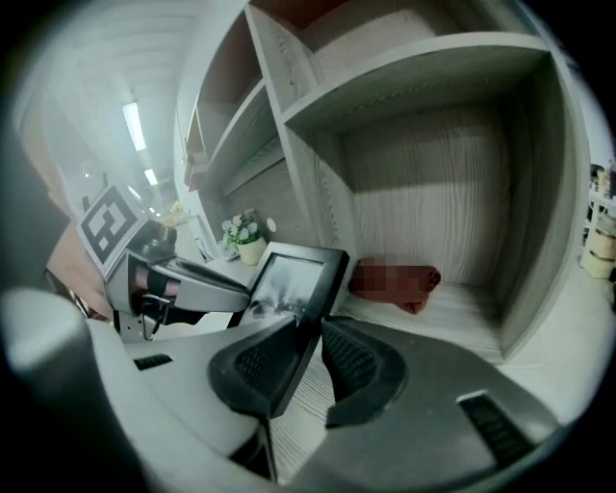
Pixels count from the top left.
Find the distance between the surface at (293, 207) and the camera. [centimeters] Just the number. 37.7
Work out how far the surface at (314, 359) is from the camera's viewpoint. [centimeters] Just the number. 15.6
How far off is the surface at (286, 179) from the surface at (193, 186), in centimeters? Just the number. 40.0
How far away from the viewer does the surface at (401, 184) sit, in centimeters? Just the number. 19.3
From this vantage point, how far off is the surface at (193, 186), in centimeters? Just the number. 44.9
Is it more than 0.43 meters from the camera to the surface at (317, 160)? No
